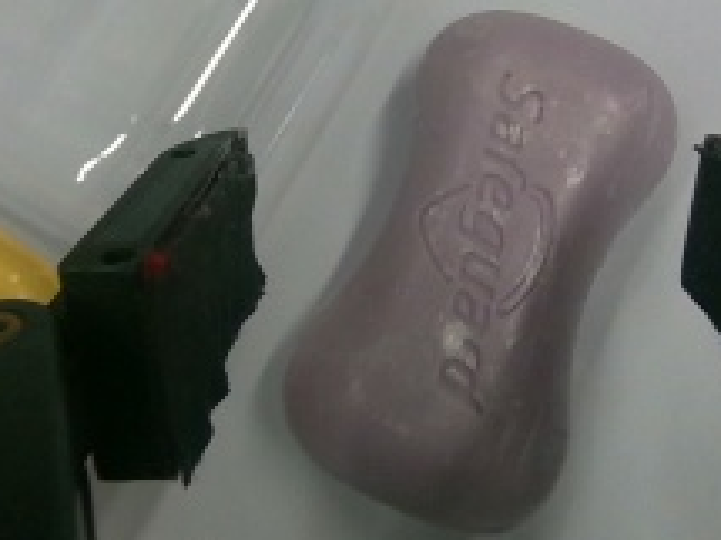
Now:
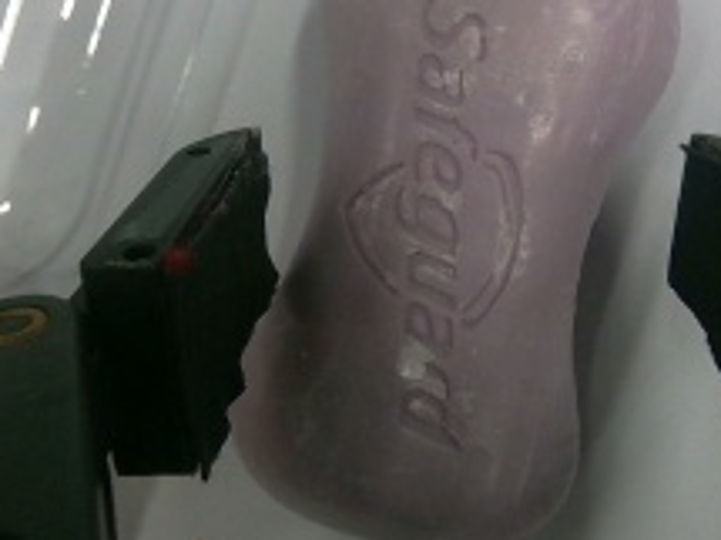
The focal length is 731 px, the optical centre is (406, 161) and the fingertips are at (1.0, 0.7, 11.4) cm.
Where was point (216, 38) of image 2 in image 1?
[317, 100]
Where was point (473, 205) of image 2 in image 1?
[518, 224]
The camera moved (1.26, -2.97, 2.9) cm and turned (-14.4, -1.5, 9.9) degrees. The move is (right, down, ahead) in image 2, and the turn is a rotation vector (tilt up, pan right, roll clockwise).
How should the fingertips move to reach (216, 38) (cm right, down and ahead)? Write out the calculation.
Same point in image 1: (317, 100)
Lens distortion: small
Without the rotation = (317, 100) rotated by (14.4, 1.5, -9.9) degrees = (306, -76)
Parallax in y = -76 - 38 = -114 px
Pixels from centre = -76 - 161 = -237 px
Depth = (focal length · move down - pixels from centre · move ahead) / parallax = (731 · (-2.97) - (-237) · 2.9) / (-114) = (-2171.07 - (-687.3)) / (-114) = -1483.77 / (-114) = 13.0 cm
Right of the camera = (x - centre x) · depth / focal length = (216 - 406) · 13.0 / 731 = -3.4 cm
Down from the camera = (y - centre y) · depth / focal length = (38 - 161) · 13.0 / 731 = -2.2 cm
Offset = (right, down, depth) - fingertips = (-3.4, -2.2, 13.0) - (1.0, 0.7, 11.4) = (-4.4, -2.9, 1.6) cm
Between the fingers? no
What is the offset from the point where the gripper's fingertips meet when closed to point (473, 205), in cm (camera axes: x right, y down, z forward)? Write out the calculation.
Same point in image 1: (518, 224)
Lens distortion: small
Without the rotation = (518, 224) rotated by (14.4, 1.5, -9.9) degrees = (533, 17)
Parallax in y = 17 - 205 = -188 px
Pixels from centre = 17 - 161 = -144 px
Depth = (focal length · move down - pixels from centre · move ahead) / parallax = (731 · (-2.97) - (-144) · 2.9) / (-188) = (-2171.07 - (-417.6)) / (-188) = -1753.47 / (-188) = 9.3 cm
Right of the camera = (x - centre x) · depth / focal length = (473 - 406) · 9.3 / 731 = 0.9 cm
Down from the camera = (y - centre y) · depth / focal length = (205 - 161) · 9.3 / 731 = 0.6 cm
Offset = (right, down, depth) - fingertips = (0.9, 0.6, 9.3) - (1.0, 0.7, 11.4) = (-0.1, -0.1, -2.1) cm
Between the fingers? yes
